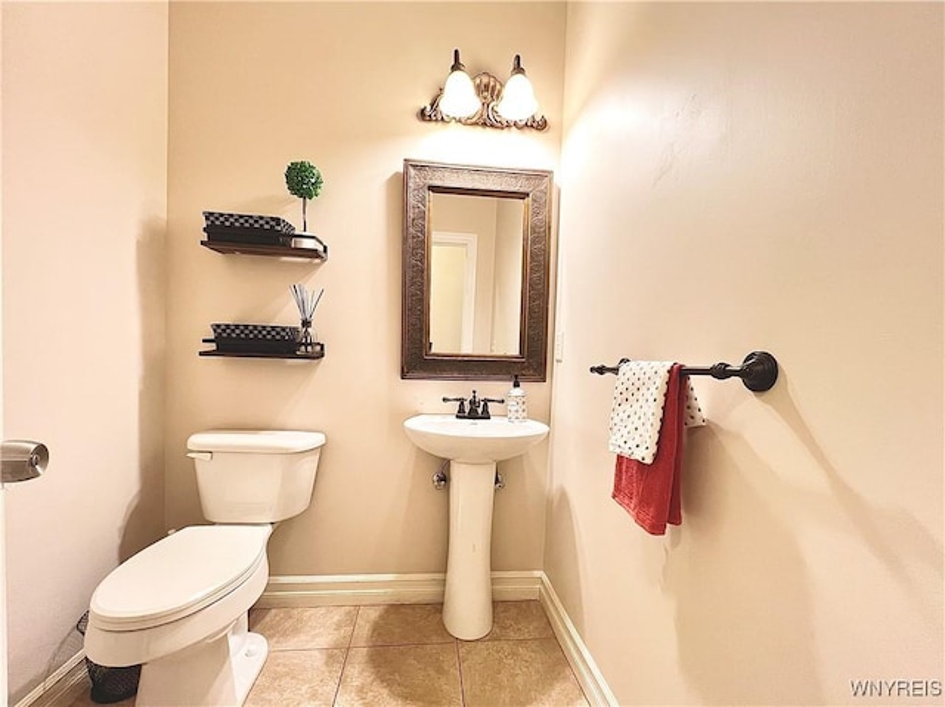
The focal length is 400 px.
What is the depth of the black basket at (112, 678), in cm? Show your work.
Edges: (87, 610), (105, 705)
Physical span ≈ 28.9 cm
Span in the image = √((105 − 87)² + (705 − 610)²) = 97 px
Depth = focal length × physical span ÷ span in the image = 400 × 28.9 ÷ 97 = 119.2 cm
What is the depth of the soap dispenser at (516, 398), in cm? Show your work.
Edges: (514, 375), (516, 421)
Physical span ≈ 18.4 cm
Span in the image = √((516 − 514)² + (421 − 375)²) = 46 px
Depth = focal length × physical span ÷ span in the image = 400 × 18.4 ÷ 46 = 160.0 cm
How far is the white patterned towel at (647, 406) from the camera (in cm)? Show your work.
Edges: (650, 360), (650, 464)
Physical span ≈ 21.7 cm
Span in the image = 464 − 360 = 104 px
Depth = focal length × physical span ÷ span in the image = 400 × 21.7 ÷ 104 = 83.5 cm
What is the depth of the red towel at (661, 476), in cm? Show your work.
Edges: (670, 368), (662, 535)
Physical span ≈ 33.8 cm
Span in the image = √((670 − 662)² + (535 − 368)²) = 167 px
Depth = focal length × physical span ÷ span in the image = 400 × 33.8 ÷ 167 = 81.0 cm
